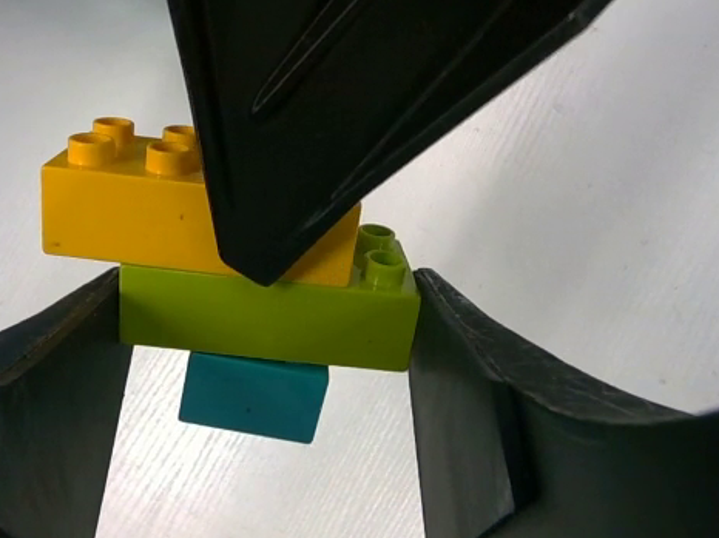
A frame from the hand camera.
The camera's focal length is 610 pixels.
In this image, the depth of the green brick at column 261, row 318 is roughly 12.8 centimetres.
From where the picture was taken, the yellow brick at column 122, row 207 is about 12.1 centimetres away.
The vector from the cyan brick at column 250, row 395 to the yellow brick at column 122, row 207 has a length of 5.0 centimetres.
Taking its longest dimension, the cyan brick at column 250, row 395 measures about 3.1 centimetres.
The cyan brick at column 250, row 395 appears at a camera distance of 13.5 centimetres.
